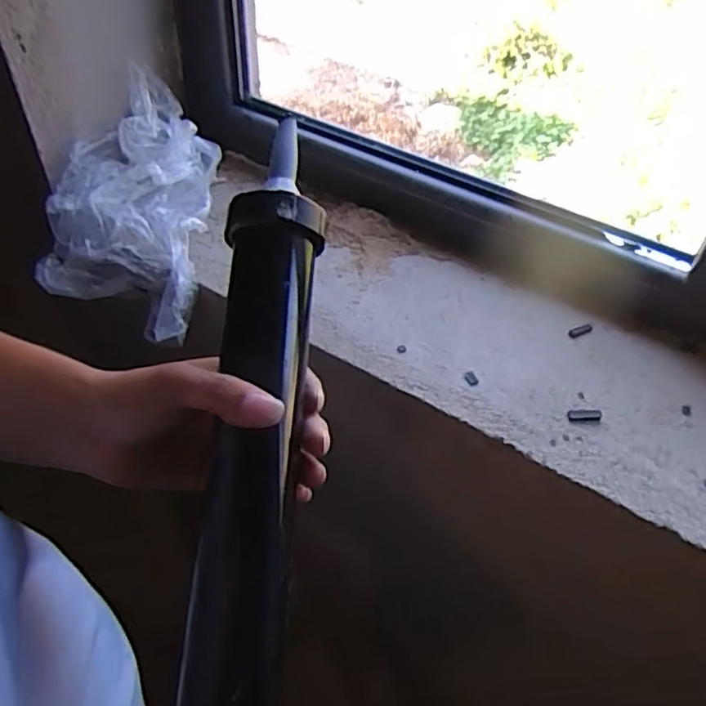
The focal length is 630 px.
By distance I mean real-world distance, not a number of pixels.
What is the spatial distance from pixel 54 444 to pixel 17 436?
0.091 ft

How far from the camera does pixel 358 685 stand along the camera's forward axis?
1.249 metres

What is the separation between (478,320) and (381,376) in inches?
5.37

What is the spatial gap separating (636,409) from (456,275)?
0.240 m

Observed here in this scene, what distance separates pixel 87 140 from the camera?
2.378 ft

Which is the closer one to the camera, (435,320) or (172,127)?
(435,320)

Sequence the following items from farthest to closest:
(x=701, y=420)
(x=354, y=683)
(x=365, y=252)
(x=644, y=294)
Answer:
1. (x=354, y=683)
2. (x=365, y=252)
3. (x=644, y=294)
4. (x=701, y=420)

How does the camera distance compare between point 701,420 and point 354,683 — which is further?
point 354,683

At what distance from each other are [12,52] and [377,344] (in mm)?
463

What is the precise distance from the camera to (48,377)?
0.377 meters

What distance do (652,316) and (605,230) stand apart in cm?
11.1

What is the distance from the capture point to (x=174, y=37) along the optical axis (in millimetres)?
770

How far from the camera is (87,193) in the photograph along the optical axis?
0.692 meters

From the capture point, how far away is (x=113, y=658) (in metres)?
0.409

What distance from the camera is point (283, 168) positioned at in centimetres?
41.0

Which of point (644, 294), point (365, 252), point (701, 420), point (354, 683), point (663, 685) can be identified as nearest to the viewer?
point (701, 420)

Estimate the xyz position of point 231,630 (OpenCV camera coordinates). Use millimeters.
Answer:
(-63, 143, 323)

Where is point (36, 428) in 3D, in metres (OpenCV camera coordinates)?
(-0.193, 0.046, 0.380)

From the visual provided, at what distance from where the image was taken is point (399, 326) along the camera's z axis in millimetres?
645

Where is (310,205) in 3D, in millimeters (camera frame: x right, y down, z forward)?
(-26, -91, 384)

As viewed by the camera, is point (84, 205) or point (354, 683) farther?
point (354, 683)

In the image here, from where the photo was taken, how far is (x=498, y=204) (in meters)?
0.708

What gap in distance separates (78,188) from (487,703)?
107.2cm
